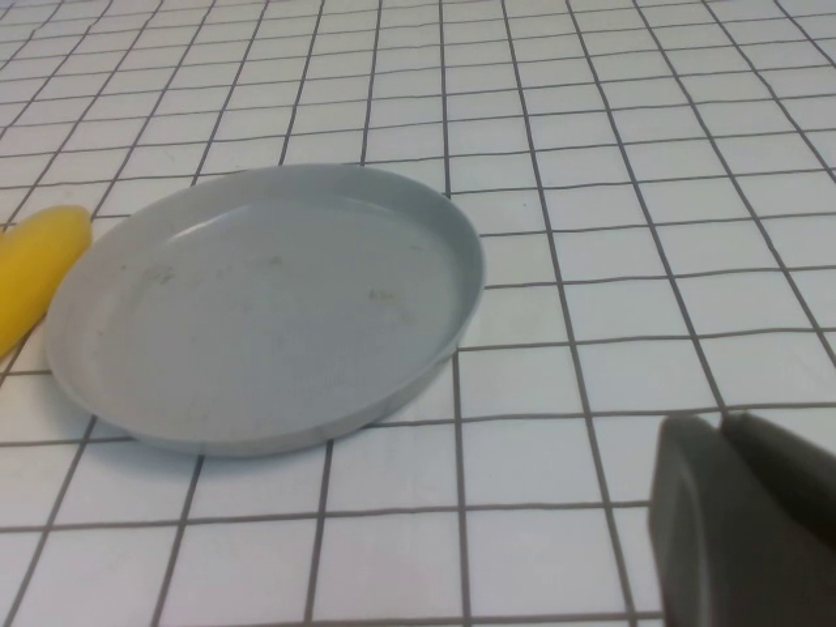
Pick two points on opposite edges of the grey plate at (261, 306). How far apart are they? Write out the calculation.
True size ≈ 17.6 cm
Edge pixels: (45, 339), (483, 284)
Size in pixels = √((483 − 45)² + (339 − 284)²) = 441 px
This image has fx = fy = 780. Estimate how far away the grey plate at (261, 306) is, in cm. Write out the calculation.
Depth = focal length × true size ÷ size in pixels = 780 × 17.6 ÷ 441 = 31.1 cm
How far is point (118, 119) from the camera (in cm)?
49.2
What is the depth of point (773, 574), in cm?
7.4
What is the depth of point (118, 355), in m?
0.323
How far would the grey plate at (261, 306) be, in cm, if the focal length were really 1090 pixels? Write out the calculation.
Depth = focal length × true size ÷ size in pixels = 1090 × 17.6 ÷ 441 = 43.5 cm
